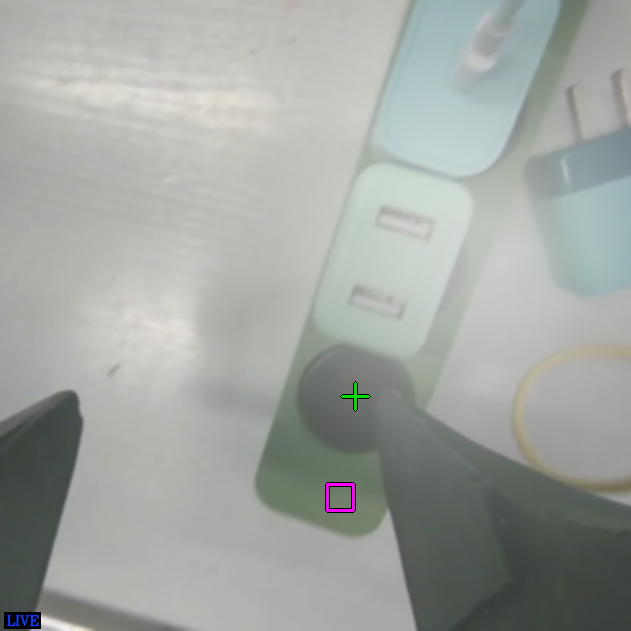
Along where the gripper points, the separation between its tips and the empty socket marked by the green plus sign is 1.8 cm.
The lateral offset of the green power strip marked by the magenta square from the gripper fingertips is 3.7 cm right.
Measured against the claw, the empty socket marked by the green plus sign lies right.
